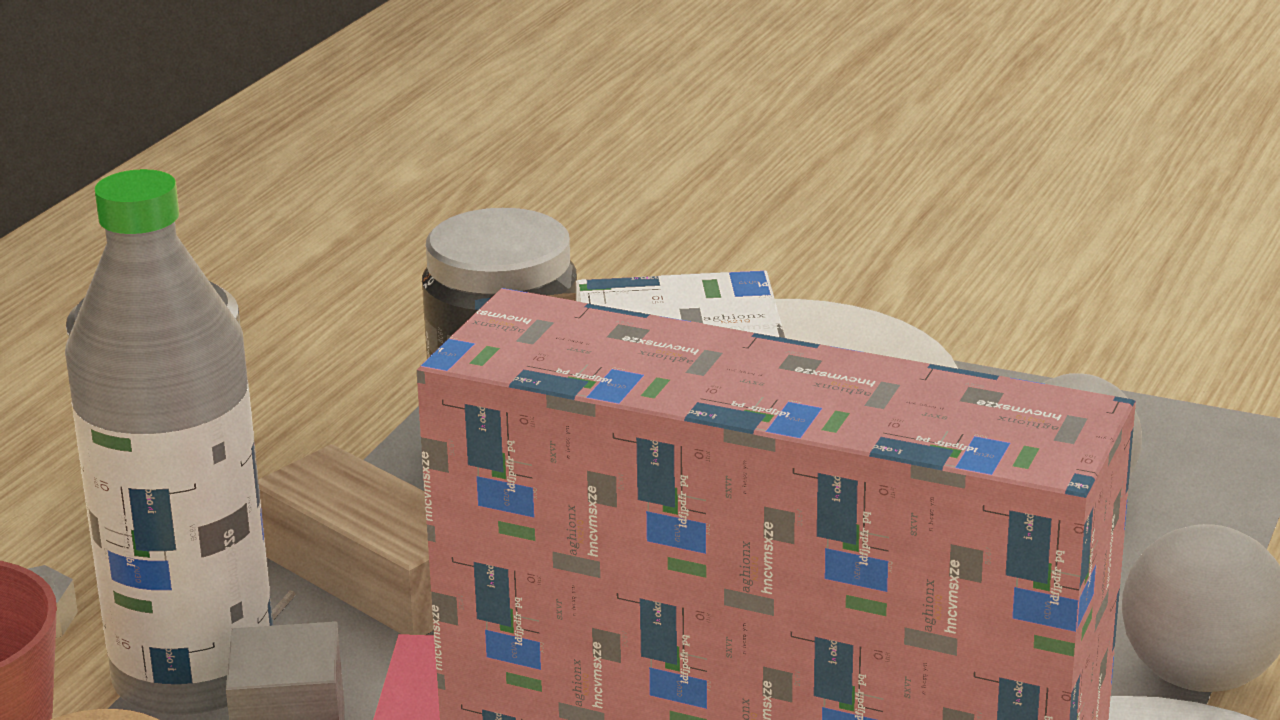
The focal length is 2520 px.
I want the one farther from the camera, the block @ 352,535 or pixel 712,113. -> pixel 712,113
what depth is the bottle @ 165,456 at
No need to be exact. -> roughly 38 inches
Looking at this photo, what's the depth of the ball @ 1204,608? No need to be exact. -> roughly 38 inches
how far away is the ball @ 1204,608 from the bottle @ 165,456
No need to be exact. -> roughly 16 inches
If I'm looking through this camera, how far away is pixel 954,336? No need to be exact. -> roughly 51 inches
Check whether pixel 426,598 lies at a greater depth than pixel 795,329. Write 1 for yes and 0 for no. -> 0
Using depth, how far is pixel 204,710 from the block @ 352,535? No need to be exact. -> roughly 4 inches
